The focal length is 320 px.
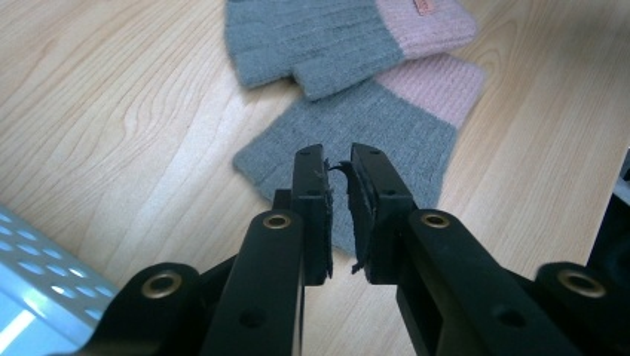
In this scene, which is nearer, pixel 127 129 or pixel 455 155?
pixel 127 129

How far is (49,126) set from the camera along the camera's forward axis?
0.604 feet

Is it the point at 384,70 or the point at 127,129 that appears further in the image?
the point at 384,70

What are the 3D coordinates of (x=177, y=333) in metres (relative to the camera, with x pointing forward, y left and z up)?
(0.052, 0.022, -0.025)

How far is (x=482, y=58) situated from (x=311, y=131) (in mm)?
147

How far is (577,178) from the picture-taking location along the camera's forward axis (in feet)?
0.714

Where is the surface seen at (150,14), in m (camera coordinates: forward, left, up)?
(0.216, 0.111, 0.111)

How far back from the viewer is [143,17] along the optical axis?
214 millimetres

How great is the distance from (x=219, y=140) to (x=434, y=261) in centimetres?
16.0

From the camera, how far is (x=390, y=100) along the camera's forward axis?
8.57 inches

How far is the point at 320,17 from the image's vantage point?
225mm

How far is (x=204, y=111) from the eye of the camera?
0.652 feet

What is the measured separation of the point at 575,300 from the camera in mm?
56

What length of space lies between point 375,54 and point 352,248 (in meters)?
0.128

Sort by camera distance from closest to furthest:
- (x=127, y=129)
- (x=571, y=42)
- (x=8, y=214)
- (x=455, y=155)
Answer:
(x=8, y=214) < (x=127, y=129) < (x=455, y=155) < (x=571, y=42)

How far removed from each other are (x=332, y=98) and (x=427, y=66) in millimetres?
79

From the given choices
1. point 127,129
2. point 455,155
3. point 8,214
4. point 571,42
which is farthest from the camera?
point 571,42

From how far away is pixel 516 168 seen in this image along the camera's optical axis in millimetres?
215

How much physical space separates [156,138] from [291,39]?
0.353 ft

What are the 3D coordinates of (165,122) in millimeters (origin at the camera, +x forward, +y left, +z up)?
(194, 90, 34)

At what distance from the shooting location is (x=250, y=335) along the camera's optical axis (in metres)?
0.047

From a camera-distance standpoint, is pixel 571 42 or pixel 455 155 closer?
pixel 455 155

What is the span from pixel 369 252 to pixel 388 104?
0.503 ft
